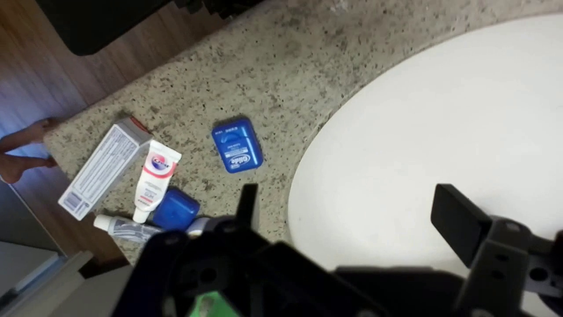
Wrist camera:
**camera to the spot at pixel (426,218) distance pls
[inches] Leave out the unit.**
14.7

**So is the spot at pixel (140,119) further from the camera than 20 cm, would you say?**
Yep.

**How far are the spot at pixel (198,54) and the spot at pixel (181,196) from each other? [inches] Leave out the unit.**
6.3

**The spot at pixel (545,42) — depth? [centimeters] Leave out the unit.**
27.9

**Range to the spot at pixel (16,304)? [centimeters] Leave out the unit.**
148.1

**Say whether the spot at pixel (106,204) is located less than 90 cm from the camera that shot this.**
Yep.

